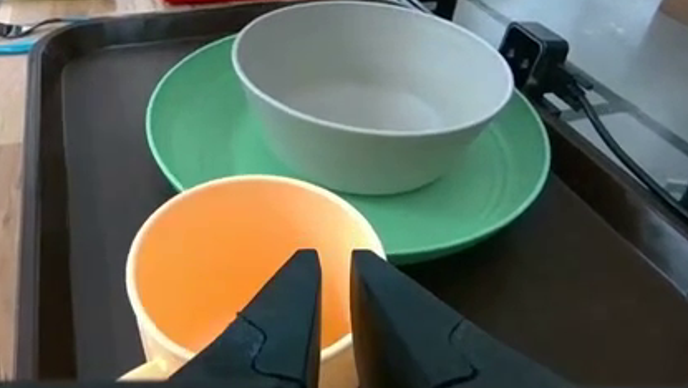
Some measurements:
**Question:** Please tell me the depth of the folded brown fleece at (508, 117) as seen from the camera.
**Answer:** I don't see the folded brown fleece anywhere in the frame.

